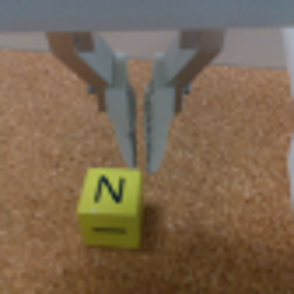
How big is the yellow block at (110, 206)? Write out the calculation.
Physical size ~ 4.4 cm
Edge pixels: (110, 169), (110, 243)
Size in the image = 243 - 169 = 74 px
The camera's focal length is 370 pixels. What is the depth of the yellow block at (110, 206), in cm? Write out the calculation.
Distance from the camera = focal length * physical size / size in the image = 370 * 4.4 / 74 = 22.0 cm
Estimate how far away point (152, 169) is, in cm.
17.5
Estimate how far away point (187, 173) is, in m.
0.271
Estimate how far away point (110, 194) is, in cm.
21.5
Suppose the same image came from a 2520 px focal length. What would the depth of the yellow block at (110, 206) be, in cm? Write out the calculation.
Distance from the camera = focal length * physical size / size in the image = 2520 * 4.4 / 74 = 149.8 cm
